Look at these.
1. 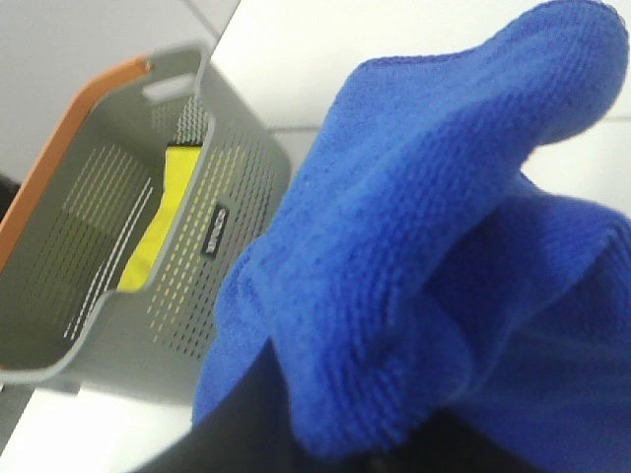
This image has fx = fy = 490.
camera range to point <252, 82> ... 66.9 cm
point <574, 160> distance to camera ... 39.6 cm
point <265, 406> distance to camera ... 7.6 cm
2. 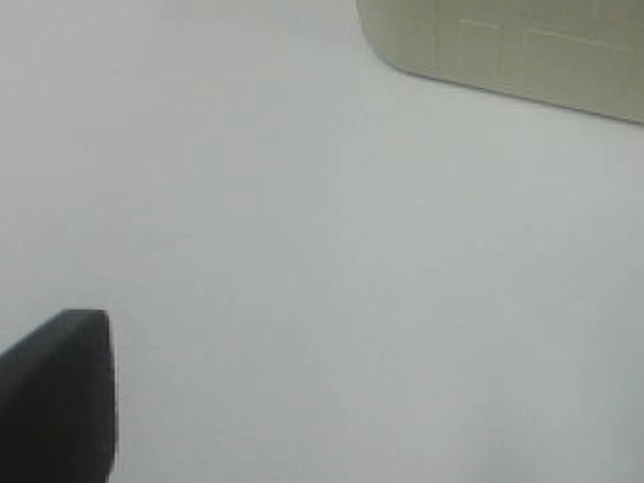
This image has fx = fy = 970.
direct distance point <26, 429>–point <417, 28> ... 24.1 cm
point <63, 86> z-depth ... 35.1 cm
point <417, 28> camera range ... 31.5 cm
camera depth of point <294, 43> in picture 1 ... 66.5 cm
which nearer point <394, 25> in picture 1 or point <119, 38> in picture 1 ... point <394, 25> in picture 1
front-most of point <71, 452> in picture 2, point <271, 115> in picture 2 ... point <71, 452> in picture 2
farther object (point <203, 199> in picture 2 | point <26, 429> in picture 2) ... point <203, 199> in picture 2
